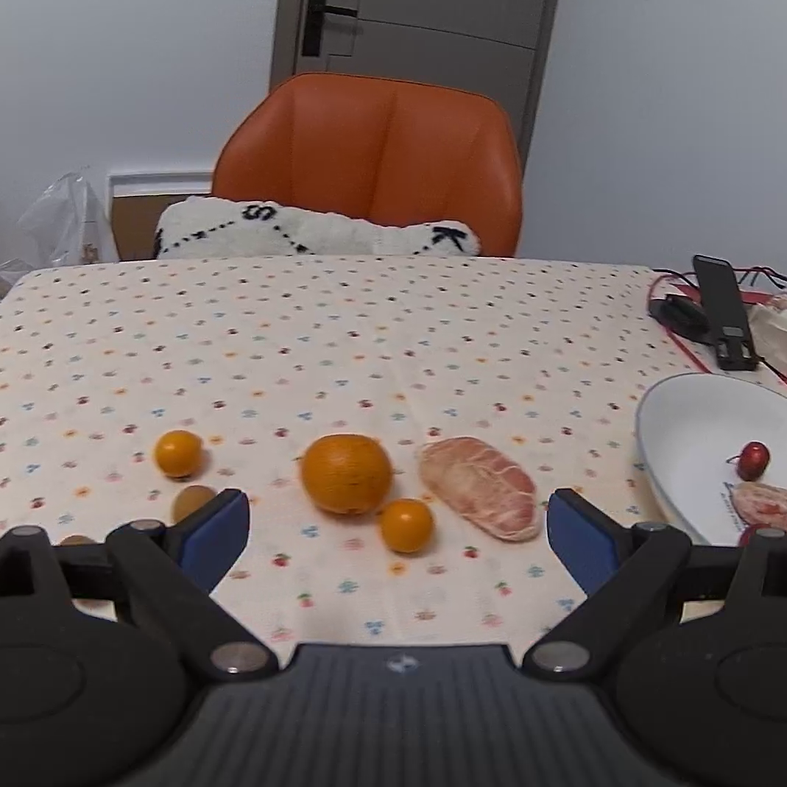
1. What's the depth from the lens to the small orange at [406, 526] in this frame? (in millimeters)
238 millimeters
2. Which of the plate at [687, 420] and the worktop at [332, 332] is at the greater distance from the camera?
The worktop
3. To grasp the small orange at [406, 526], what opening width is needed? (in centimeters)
2.5 centimeters
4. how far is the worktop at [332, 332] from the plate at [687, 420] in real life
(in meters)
0.262 meters
